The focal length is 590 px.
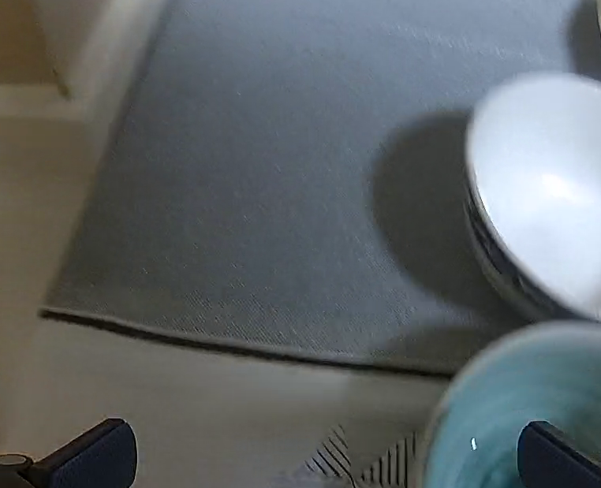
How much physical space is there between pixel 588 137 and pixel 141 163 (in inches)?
7.96

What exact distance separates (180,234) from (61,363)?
74 mm

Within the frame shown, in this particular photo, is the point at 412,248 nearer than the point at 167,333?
No

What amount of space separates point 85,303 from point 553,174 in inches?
8.32

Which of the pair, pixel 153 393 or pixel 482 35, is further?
pixel 482 35

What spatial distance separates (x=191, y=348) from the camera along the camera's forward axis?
227 millimetres

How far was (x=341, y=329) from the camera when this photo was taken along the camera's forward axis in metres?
0.233

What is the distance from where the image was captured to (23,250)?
0.246m

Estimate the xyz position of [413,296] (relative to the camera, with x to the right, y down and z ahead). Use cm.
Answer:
(4.7, 2.2, 24.2)

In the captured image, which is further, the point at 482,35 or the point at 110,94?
the point at 482,35

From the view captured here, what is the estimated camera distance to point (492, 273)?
22.6 cm

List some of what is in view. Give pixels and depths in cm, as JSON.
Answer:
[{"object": "white worktop", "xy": [207, 404], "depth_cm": 21.7}]

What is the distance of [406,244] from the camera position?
25.4 centimetres

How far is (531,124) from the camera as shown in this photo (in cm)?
23.2

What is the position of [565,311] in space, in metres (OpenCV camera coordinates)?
(0.096, 0.024, 0.196)

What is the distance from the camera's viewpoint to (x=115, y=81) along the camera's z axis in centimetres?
24.5

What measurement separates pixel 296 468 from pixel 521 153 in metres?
0.159

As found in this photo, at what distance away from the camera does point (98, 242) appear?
0.799ft
